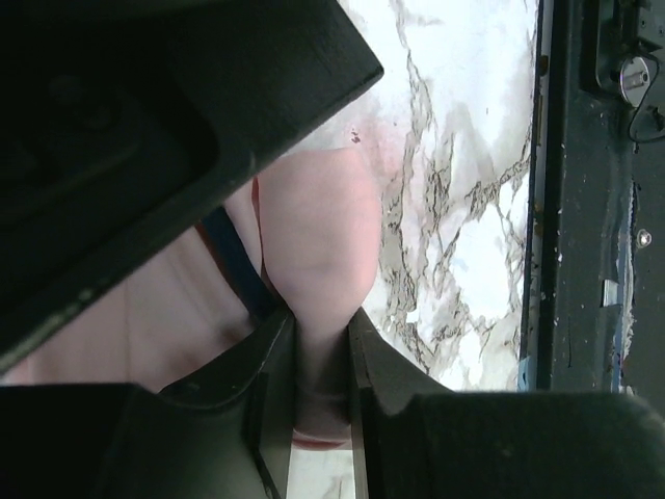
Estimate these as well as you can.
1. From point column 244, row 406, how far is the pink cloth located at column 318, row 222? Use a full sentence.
Point column 244, row 406 and the pink cloth located at column 318, row 222 sit about 0.063 m from each other.
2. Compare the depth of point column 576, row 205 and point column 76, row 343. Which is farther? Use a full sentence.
Between point column 576, row 205 and point column 76, row 343, the more distant from the lens is point column 576, row 205.
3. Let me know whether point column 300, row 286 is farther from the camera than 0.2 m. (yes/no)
No.
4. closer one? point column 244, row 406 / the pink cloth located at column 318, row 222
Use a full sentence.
Depth-wise, of point column 244, row 406 and the pink cloth located at column 318, row 222, the nearer is point column 244, row 406.
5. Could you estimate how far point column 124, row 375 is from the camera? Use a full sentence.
Measured from the camera, point column 124, row 375 is 0.131 m away.
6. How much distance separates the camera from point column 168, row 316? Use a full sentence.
Point column 168, row 316 lies at roughly 0.136 m from the camera.
